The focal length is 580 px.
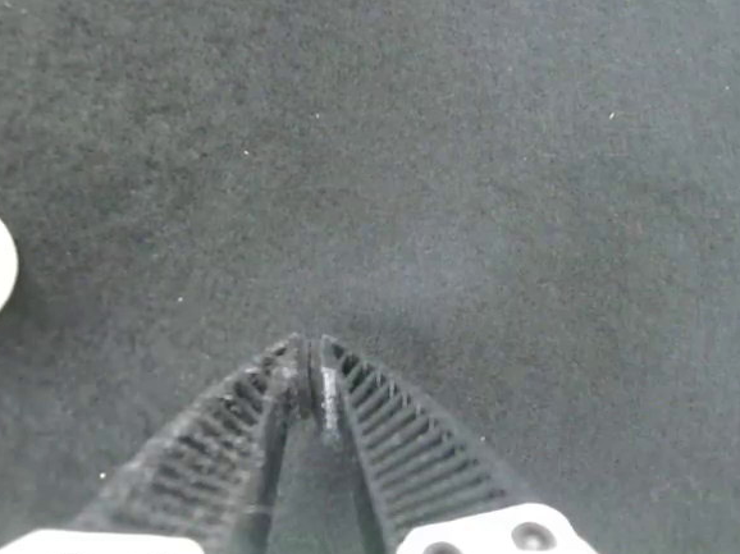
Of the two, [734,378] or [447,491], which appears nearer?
[447,491]

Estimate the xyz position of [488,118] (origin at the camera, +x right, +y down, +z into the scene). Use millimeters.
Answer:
(36, -48, 177)

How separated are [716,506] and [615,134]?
114 mm

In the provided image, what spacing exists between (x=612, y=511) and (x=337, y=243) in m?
0.106

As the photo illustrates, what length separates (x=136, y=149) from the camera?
15.2cm

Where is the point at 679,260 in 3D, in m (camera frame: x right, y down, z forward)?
(0.095, -0.005, 0.182)

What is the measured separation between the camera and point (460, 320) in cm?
16.3

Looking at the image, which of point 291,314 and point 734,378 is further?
point 734,378

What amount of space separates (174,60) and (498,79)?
0.312 ft

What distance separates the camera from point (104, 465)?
137 millimetres

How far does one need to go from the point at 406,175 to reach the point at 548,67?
0.200 ft

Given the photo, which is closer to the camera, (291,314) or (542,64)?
(291,314)

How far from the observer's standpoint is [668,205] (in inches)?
7.27

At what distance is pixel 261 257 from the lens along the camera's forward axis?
0.506 feet

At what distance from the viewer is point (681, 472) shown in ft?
0.557

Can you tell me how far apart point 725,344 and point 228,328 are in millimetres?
148

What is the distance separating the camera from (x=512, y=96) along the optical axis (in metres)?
0.180

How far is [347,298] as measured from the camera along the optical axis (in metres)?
0.157

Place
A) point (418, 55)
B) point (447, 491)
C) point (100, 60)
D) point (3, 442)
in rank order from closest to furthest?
point (447, 491)
point (3, 442)
point (100, 60)
point (418, 55)

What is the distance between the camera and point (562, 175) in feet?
0.586

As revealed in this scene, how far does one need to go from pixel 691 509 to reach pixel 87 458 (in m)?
0.163

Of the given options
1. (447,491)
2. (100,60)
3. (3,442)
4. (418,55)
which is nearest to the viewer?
(447,491)

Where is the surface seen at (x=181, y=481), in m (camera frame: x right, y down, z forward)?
(-0.028, 0.030, 0.085)
